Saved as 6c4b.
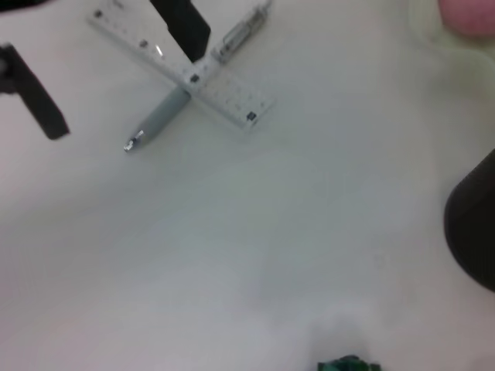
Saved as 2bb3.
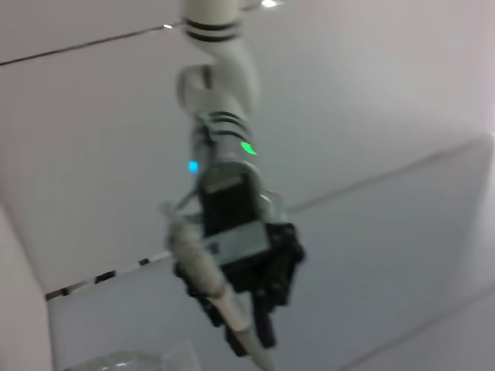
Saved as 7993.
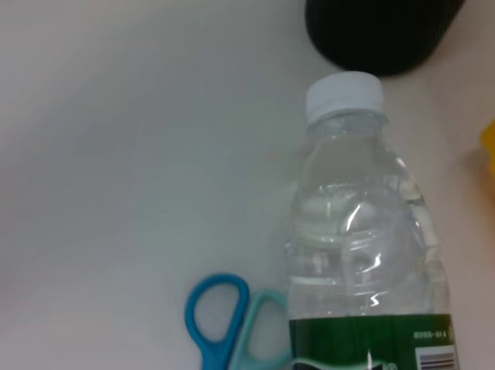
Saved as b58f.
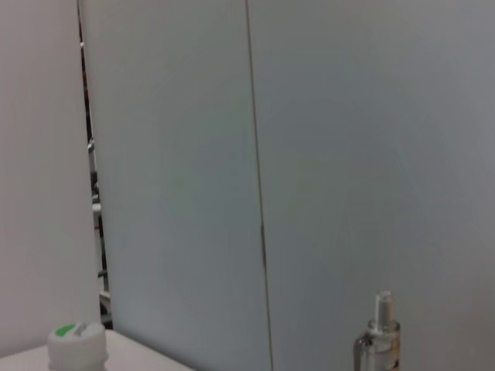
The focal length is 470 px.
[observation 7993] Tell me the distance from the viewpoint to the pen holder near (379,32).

228 mm

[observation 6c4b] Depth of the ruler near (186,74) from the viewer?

314 mm

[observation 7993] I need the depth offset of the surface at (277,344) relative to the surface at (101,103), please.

-41 mm

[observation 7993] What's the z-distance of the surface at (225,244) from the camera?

230 mm

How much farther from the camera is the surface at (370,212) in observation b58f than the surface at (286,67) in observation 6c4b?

84 mm

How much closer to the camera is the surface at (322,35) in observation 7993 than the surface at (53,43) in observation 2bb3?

466 mm

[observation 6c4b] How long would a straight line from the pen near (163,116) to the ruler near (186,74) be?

35 mm

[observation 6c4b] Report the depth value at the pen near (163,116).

303 mm

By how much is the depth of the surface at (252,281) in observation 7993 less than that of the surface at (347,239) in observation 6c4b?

49 mm

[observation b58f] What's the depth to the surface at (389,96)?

379 mm

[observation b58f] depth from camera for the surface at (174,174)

623 mm

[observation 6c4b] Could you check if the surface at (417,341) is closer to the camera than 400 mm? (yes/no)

Yes

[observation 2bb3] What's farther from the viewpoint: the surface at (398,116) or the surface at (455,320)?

The surface at (398,116)

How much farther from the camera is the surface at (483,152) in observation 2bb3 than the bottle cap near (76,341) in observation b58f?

803 mm

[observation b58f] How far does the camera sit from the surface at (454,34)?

337 mm

